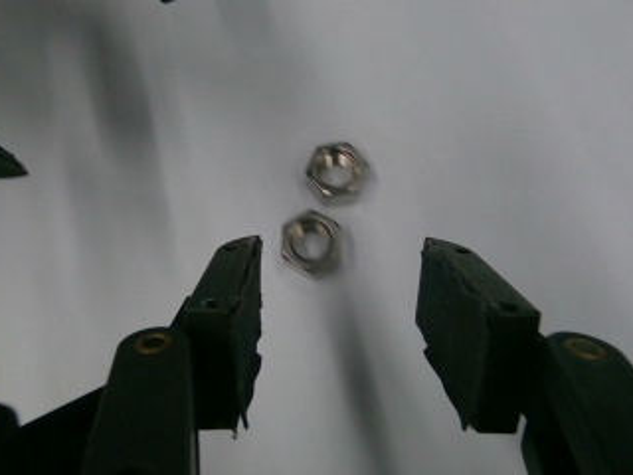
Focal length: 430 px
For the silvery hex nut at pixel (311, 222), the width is 21 mm.
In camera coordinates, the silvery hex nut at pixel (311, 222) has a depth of 166 mm.
